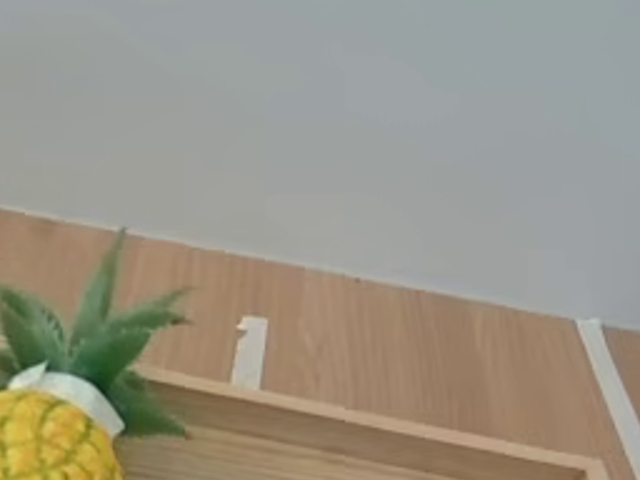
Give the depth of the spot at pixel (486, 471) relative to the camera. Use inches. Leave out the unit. 13.8
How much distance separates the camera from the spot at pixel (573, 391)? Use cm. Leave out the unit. 44.3
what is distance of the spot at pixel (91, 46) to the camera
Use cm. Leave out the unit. 45.2
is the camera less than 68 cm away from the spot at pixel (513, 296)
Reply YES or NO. YES
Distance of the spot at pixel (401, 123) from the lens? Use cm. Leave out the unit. 46.7
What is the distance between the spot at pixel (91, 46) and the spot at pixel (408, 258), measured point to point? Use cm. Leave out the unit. 18.4
